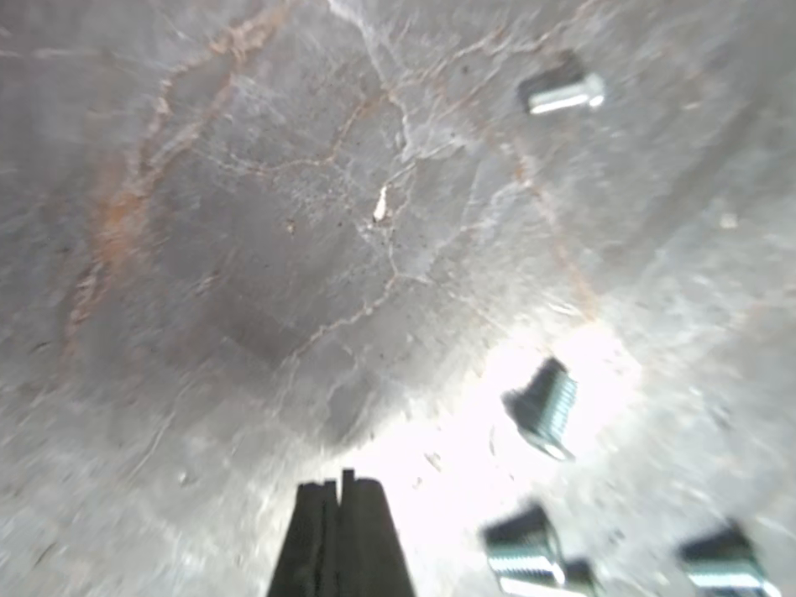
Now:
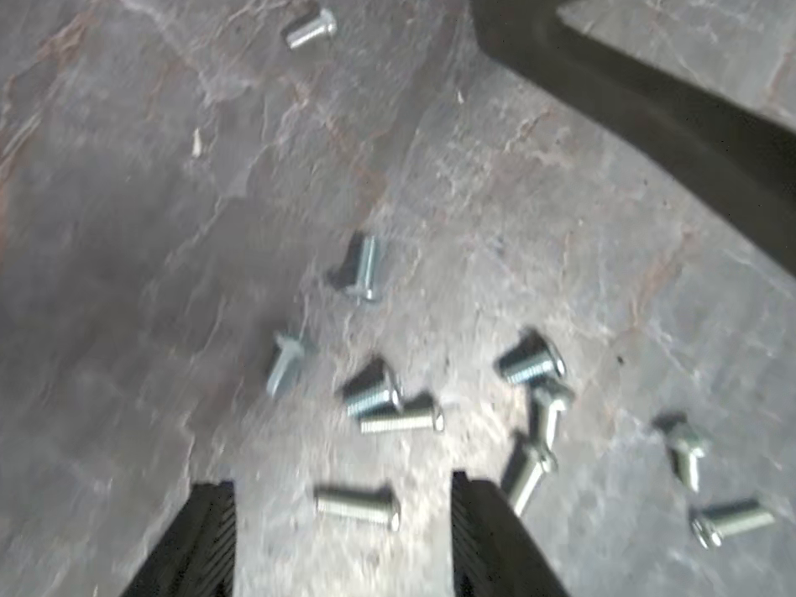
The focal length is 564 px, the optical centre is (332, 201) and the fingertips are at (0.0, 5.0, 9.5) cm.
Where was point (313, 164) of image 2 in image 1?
[518, 263]
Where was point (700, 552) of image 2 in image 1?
out of view
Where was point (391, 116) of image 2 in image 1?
[633, 224]
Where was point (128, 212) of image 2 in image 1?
[282, 268]
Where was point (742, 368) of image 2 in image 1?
out of view
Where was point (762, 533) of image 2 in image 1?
out of view
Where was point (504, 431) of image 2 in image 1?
out of view
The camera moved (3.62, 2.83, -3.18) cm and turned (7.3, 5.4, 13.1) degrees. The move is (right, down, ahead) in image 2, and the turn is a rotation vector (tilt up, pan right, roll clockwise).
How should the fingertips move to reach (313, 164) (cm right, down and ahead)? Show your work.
In image 1: (518, 263)
Lens distortion: small
Corrected for the turn = (518, 263) rotated by (-7.3, -5.4, -13.1) degrees = (481, 296)
Parallax in x = 481 - 313 = 168 px
Pixels from centre = 481 - 332 = 149 px
Depth = (focal length * move right - pixels from centre * move ahead) / parallax = (564 * 3.62 - 149 * (-3.18)) / 168 = (2041.68 - (-473.82)) / 168 = 2515.5 / 168 = 15.0 cm
Right of the camera = (x - centre x) * depth / focal length = (313 - 332) * 15.0 / 564 = -0.5 cm
Down from the camera = (y - centre y) * depth / focal length = (164 - 201) * 15.0 / 564 = -1.0 cm
Offset = (right, down, depth) - fingertips = (-0.5, -1.0, 15.0) - (0.0, 5.0, 9.5) = (-0.5, -6.0, 5.5) cm
Between the fingers? no
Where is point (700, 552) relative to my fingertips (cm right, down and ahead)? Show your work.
In image 1: out of view, so can't triangulate
Estimated depth ~ 16.1 cm
Right of the camera ~ 10.5 cm
Down from the camera ~ 9.4 cm
Offset = (right, down, depth) - fingertips = (10.5, 9.4, 16.1) - (0.0, 5.0, 9.5) = (10.5, 4.4, 6.6) cm
Between the fingers? no
